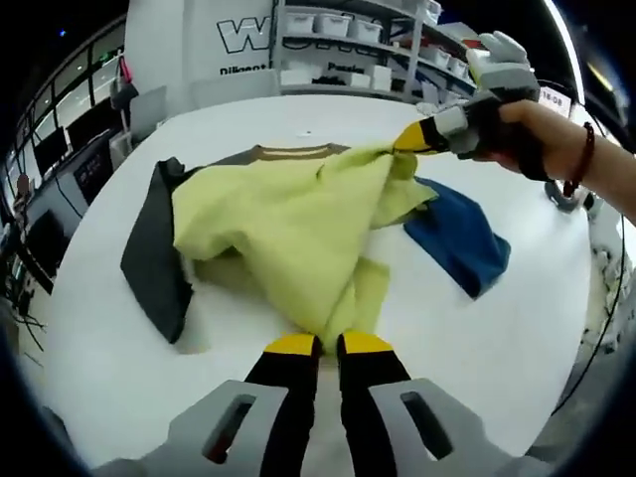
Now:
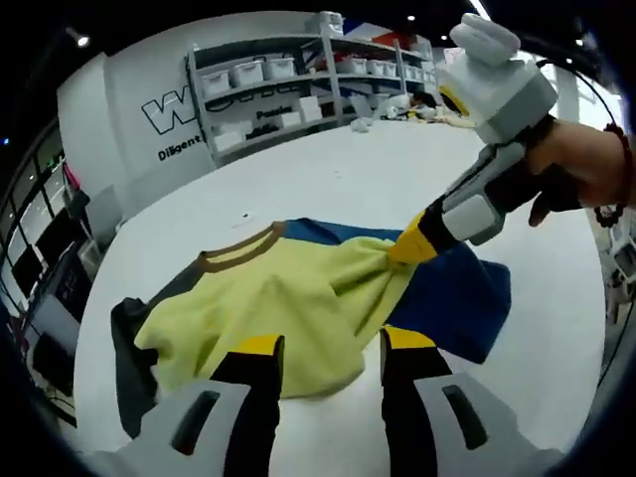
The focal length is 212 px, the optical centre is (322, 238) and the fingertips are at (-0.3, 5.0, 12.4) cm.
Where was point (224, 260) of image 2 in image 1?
[278, 154]
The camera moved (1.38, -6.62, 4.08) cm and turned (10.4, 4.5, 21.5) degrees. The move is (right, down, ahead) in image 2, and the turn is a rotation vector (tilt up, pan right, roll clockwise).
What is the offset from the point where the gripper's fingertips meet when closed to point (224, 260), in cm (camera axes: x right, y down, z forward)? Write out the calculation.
Match in image 1: (278, 154)
Lens distortion: too large to triangulate
Depth ≈ 27.0 cm
Right of the camera ≈ -13.7 cm
Down from the camera ≈ 3.2 cm
From the fingertips = (right, down, depth) - fingertips = (-13.7, 3.2, 27.0) - (-0.3, 5.0, 12.4) = (-13.4, -1.8, 14.6) cm
Would the fingertips close on that exact spot? no
